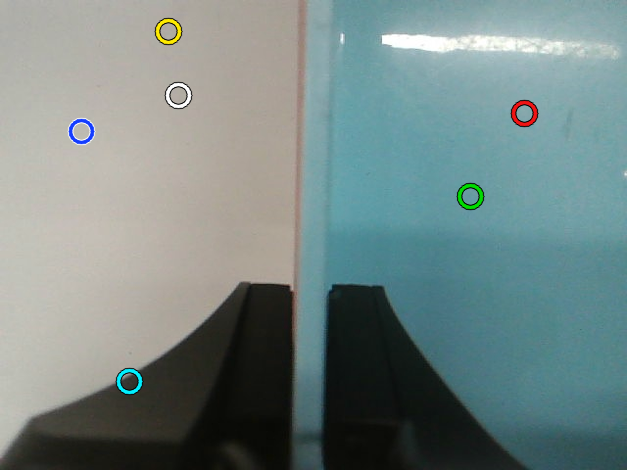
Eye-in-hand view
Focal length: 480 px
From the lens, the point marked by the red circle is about 0.179 m away.
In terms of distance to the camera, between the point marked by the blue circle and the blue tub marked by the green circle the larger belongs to the point marked by the blue circle.
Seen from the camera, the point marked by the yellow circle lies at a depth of 0.272 m.
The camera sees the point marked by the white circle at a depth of 0.273 m.
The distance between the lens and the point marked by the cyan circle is 0.072 m.
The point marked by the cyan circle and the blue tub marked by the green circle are 0.145 m apart.
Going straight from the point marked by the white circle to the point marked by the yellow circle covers 0.035 m.
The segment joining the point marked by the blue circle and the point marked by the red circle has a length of 0.226 m.
